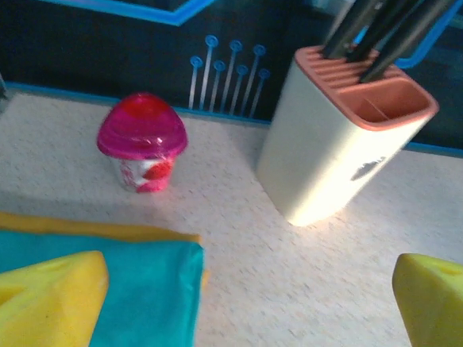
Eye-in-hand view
[request] If the end effector wanted to touch the teal shirt at pixel x=142, y=284, how should it shift along each of its own axes? Don't use digits.
[reply] Left by three inches, then down by five inches, then forward by four inches.
[request] Where does the yellow shirt at pixel x=86, y=226 sit, left or right, with respect to the gripper?
[reply] Left.
